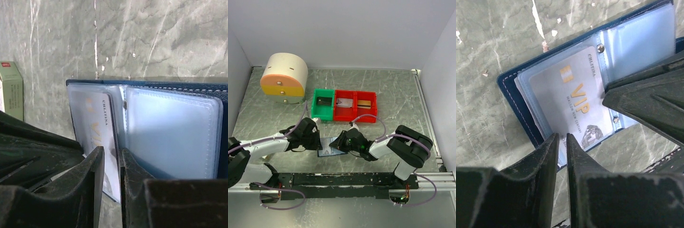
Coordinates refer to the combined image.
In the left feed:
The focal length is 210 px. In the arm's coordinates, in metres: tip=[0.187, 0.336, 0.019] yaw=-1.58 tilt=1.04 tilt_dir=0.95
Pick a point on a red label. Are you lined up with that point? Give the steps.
Red label: at (6, 65)
Spot straight below the gripper: (115, 149)
Error right in the image ≈ -0.305 m
Error up in the image ≈ 0.039 m
Image right, in the arm's axes = (cos(yaw), sin(yaw)) = (cos(-1.58), sin(-1.58)) = (-0.009, -1.000)
Image up, in the arm's axes = (-sin(yaw), cos(yaw)) = (1.000, -0.009)
Move = error right · image right + error up · image up = -0.305 · (-0.009, -1.000) + 0.039 · (1.000, -0.009) = (0.042, 0.305) m
Goal = tip + move = (0.187, 0.336) + (0.042, 0.305) = (0.229, 0.641) m
Distance to move = √(0.042² + 0.305²) = 0.308 m
Lined up (within 0.02 m)? 0.308 ≥ 0.02, so no
